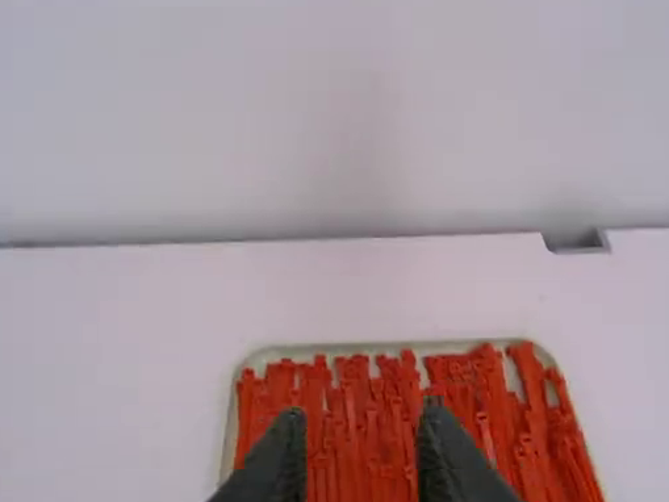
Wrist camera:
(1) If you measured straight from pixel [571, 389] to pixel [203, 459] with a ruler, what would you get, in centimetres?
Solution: 28.9 cm
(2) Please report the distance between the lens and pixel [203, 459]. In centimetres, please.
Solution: 37.6 cm
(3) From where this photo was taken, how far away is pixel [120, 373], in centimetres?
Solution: 42.6 cm
